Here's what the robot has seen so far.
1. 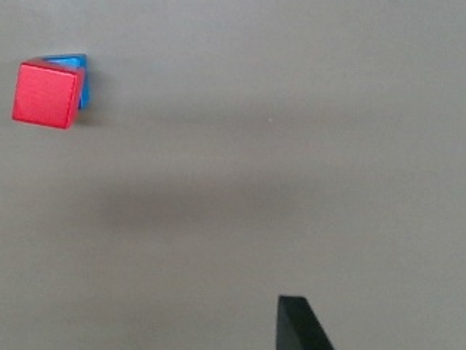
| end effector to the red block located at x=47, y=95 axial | 30 cm |
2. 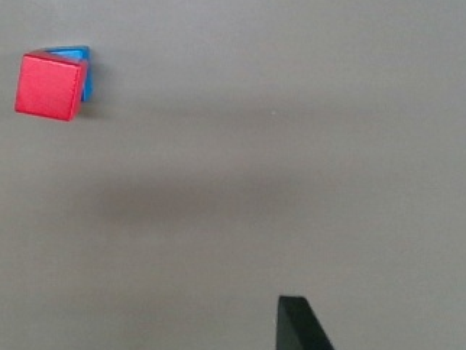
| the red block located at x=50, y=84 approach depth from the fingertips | 30 cm |
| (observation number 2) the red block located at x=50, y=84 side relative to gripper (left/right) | Left |
